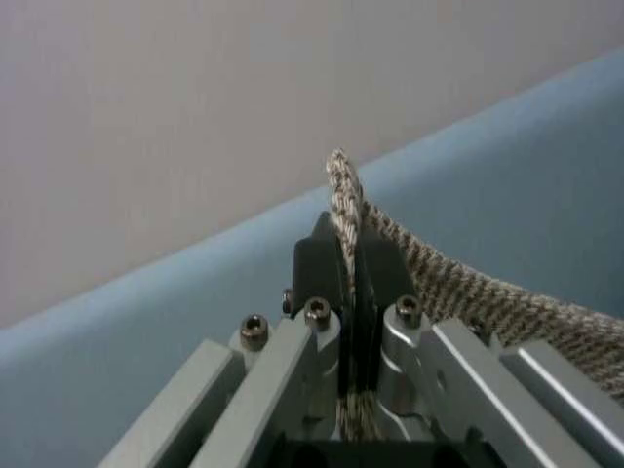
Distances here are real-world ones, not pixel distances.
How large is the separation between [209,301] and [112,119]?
335mm

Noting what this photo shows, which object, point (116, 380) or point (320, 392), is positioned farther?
point (116, 380)

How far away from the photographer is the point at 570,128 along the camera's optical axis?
523 millimetres

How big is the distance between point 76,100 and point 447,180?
0.703 metres

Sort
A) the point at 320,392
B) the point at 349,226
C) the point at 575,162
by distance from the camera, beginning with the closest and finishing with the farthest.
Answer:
the point at 320,392
the point at 349,226
the point at 575,162

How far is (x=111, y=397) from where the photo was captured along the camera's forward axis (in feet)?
1.973

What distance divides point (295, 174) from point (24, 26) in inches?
20.90

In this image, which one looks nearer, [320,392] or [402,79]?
[320,392]

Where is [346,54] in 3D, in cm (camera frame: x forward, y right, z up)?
(61.6, 7.4, 26.7)

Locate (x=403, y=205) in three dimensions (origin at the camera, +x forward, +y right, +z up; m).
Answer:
(0.552, 0.165, 0.041)

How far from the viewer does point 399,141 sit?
66.0cm

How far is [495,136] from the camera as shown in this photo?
54.4cm

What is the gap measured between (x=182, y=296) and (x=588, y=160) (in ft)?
2.372

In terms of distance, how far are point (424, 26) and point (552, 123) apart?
0.855 feet

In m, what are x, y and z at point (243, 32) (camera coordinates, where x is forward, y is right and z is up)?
(0.590, -0.123, 0.286)

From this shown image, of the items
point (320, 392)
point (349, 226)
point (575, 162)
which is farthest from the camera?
point (575, 162)

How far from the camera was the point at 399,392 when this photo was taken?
0.093 metres

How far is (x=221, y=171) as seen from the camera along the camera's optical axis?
25.65 inches

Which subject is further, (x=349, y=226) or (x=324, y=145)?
(x=324, y=145)

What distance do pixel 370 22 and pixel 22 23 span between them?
638mm

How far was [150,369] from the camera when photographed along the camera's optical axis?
1.945ft

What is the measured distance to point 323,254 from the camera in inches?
4.42

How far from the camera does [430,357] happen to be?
81mm
